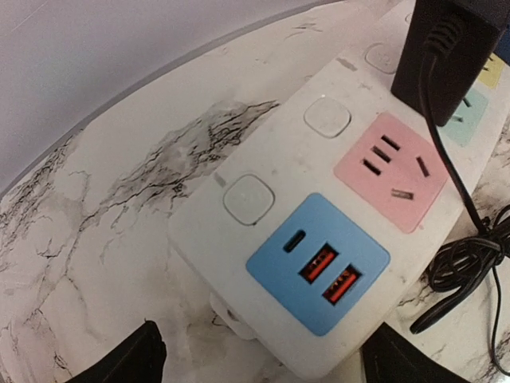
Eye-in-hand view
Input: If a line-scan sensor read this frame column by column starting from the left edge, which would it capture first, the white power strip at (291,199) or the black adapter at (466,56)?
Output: The white power strip.
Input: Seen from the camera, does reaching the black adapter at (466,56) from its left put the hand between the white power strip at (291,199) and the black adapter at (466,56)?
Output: Yes.
